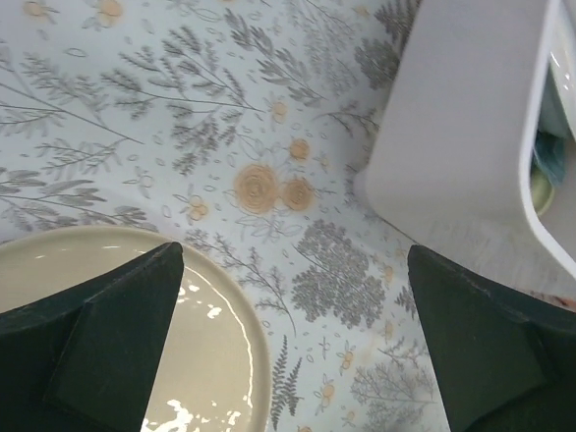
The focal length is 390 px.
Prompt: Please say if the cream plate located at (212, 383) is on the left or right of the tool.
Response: Left

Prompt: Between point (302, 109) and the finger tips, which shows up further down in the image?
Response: The finger tips

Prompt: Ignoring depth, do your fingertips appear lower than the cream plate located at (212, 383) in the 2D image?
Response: No

